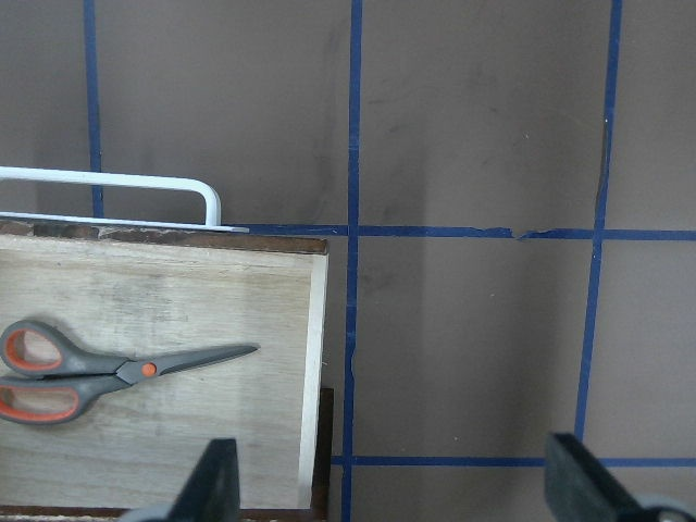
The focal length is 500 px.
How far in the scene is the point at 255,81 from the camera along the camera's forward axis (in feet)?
1.526

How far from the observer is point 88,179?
333mm

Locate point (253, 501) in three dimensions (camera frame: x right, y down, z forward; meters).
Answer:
(-0.075, 0.183, 0.377)

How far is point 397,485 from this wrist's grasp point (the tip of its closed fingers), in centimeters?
40.8

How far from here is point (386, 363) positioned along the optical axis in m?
0.506

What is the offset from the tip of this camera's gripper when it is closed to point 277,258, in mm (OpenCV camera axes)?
(-59, -60, 159)

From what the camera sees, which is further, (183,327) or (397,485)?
(397,485)

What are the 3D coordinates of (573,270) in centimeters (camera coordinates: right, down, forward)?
(21.5, 1.2, 49.4)

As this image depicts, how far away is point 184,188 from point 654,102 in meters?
0.430

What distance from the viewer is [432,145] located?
0.475 metres

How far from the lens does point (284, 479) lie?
1.230ft

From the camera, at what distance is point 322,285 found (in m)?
0.331

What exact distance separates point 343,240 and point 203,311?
0.164 meters

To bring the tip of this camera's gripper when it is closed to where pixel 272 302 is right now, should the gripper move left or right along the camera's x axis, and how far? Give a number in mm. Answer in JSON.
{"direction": "left", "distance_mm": 71}

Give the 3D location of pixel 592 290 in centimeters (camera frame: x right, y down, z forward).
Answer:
(23.5, 3.3, 49.7)

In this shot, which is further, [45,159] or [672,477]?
[672,477]

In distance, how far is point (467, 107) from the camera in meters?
0.470

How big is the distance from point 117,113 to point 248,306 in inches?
9.59

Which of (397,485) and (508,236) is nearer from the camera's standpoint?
(508,236)

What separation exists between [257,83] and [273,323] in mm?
233

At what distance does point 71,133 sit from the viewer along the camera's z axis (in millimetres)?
471

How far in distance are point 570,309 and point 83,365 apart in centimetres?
43.3

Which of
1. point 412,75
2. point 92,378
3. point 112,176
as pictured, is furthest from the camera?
point 412,75

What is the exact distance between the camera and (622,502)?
0.110 m

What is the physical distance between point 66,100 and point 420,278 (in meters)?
0.373

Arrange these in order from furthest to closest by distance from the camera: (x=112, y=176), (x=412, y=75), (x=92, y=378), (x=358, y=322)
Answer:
(x=358, y=322) → (x=412, y=75) → (x=92, y=378) → (x=112, y=176)

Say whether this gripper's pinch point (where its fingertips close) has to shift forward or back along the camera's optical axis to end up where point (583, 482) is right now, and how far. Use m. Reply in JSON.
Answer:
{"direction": "back", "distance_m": 0.039}
